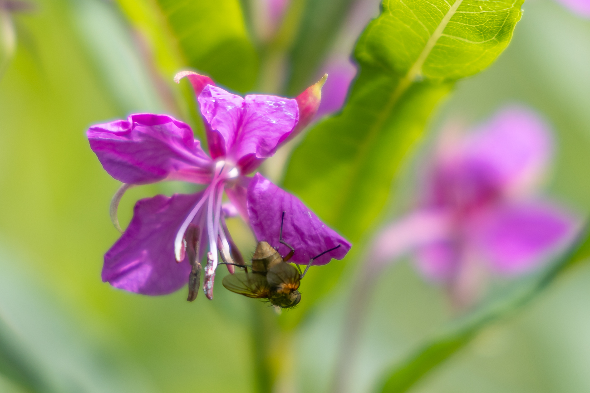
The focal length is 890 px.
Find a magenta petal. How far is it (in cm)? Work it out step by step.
Position in the image: (149, 150)
Endpoints: (88, 138), (210, 161)
Size in the image = √((210 − 88)² + (161 − 138)²) = 124 px
True size ≈ 1.3 cm
Depth = focal length × true size / size in the image = 890 × 1.3 / 124 = 9.3 cm
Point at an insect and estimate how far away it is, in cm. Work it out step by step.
Position in the image: (270, 275)
Endpoints: (225, 287), (338, 245)
Size in the image = √((338 − 225)² + (287 − 245)²) = 121 px
True size ≈ 1.4 cm
Depth = focal length × true size / size in the image = 890 × 1.4 / 121 = 10.3 cm
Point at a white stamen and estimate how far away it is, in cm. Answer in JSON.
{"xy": [212, 228], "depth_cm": 9.6}
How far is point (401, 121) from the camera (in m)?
0.106
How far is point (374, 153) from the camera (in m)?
0.109
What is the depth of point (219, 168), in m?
0.097
